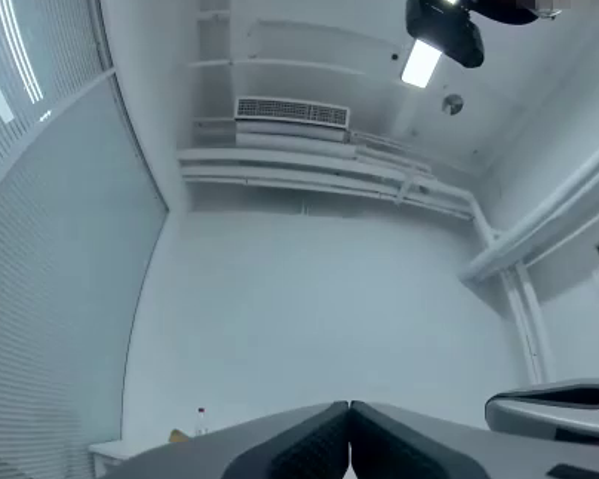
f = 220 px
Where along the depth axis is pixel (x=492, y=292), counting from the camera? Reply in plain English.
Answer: Pixel (x=492, y=292) sits about 1.79 meters away.
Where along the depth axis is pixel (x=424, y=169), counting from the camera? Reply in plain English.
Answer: Pixel (x=424, y=169) sits about 2.01 meters away.
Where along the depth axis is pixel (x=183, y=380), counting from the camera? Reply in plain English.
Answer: Pixel (x=183, y=380) sits about 1.27 meters away.
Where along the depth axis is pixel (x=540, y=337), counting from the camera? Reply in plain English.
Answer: Pixel (x=540, y=337) sits about 1.11 meters away.
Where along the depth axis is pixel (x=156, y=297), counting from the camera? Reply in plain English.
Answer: Pixel (x=156, y=297) sits about 1.54 meters away.
